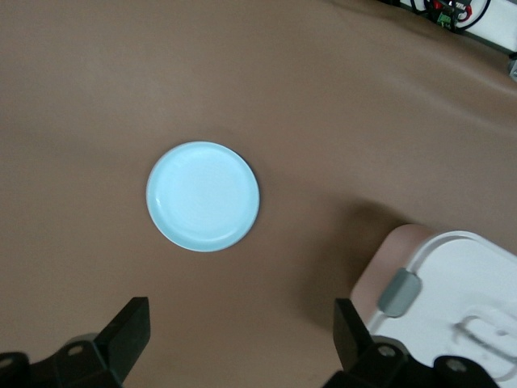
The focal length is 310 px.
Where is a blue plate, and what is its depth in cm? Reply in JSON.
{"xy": [203, 196], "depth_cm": 53.4}
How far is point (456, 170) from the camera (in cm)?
54.6
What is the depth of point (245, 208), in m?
0.535
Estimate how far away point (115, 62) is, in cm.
49.9
